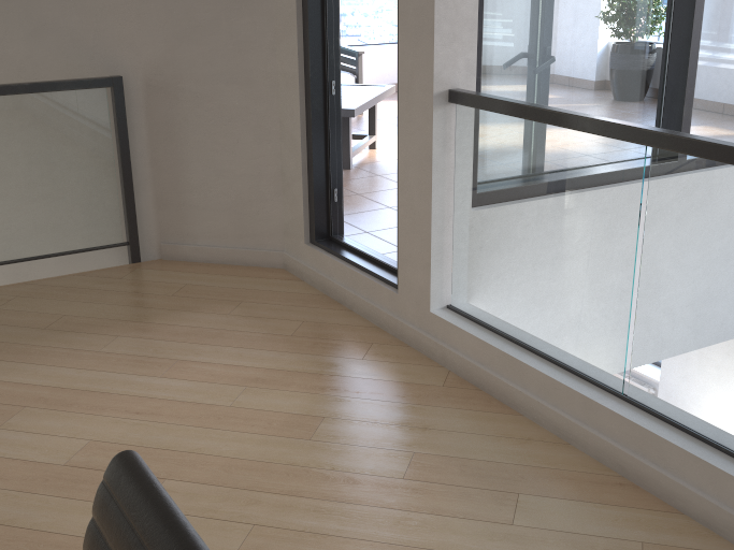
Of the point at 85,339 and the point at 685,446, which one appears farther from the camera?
the point at 85,339

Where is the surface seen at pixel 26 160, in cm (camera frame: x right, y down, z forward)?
(-172, -57, 484)

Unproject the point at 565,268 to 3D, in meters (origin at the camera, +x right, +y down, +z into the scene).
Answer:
(0.69, -0.02, 3.30)

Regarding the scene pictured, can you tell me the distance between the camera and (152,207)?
5240 mm

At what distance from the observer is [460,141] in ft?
12.2

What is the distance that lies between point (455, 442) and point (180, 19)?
274 cm

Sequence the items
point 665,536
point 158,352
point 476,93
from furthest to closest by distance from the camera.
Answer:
point 158,352 → point 476,93 → point 665,536

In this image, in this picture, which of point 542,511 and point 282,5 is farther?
point 282,5

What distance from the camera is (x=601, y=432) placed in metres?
3.14

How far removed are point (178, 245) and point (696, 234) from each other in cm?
318

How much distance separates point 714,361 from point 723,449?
27 cm

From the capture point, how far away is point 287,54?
468 cm

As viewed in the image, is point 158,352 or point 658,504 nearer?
point 658,504

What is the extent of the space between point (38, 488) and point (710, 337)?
2.14m

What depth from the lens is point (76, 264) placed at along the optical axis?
548cm

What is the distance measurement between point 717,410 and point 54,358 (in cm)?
266

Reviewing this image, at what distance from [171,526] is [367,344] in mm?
3057

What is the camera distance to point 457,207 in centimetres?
381

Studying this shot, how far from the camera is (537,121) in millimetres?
3275

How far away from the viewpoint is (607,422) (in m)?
3.11

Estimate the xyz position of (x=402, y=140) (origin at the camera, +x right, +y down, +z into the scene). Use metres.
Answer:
(0.14, -0.55, 3.91)

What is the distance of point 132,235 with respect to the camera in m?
5.21

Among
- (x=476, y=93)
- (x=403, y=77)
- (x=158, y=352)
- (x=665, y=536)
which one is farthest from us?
(x=158, y=352)
